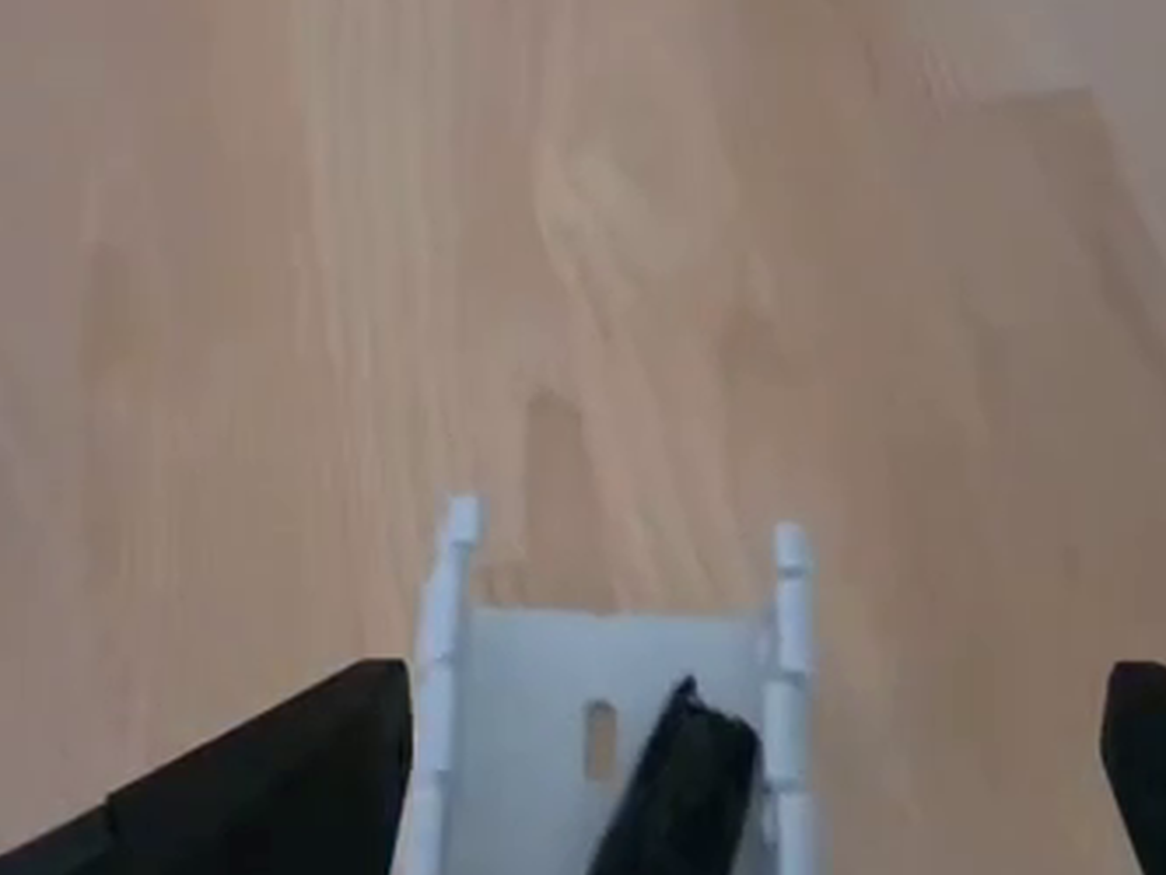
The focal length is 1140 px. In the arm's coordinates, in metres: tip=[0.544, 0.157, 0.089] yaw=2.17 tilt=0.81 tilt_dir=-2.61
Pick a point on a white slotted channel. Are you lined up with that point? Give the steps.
White slotted channel: pixel (607, 663)
Where the gripper would land if lowered vertically: (716, 834)
Error right in the picture ≈ -0.017 m
Error up in the picture ≈ 0.028 m
Picture right, in the arm's axes = (cos(yaw), sin(yaw)) = (cos(2.17), sin(2.17)) = (-0.564, 0.826)
Picture up, in the arm's axes = (-sin(yaw), cos(yaw)) = (-0.826, -0.564)
Move = error right × picture right + error up × picture up = -0.017 × (-0.564, 0.826) + 0.028 × (-0.826, -0.564) = (-0.014, -0.030) m
Goal = tip + move = (0.544, 0.157) + (-0.014, -0.030) = (0.530, 0.127) m
Distance to move = √((-0.014)² + (-0.030)²) = 0.033 m
Lined up (within 0.02 m)? 0.033 ≥ 0.02, so no
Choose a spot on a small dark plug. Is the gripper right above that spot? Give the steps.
Small dark plug: pixel (674, 820)
Where the gripper would land if lowered vertically: (716, 834)
Error right in the picture ≈ -0.007 m
Error up in the picture ≈ 0.002 m
Picture right, in the arm's axes = (cos(yaw), sin(yaw)) = (cos(2.17), sin(2.17)) = (-0.564, 0.826)
Picture up, in the arm's axes = (-sin(yaw), cos(yaw)) = (-0.826, -0.564)
Move = error right × picture right + error up × picture up = -0.007 × (-0.564, 0.826) + 0.002 × (-0.826, -0.564) = (0.002, -0.007) m
Goal = tip + move = (0.544, 0.157) + (0.002, -0.007) = (0.546, 0.150) m
Distance to move = √(0.002² + (-0.007)²) = 0.007 m
Lined up (within 0.02 m)? 0.007 < 0.02, so yes
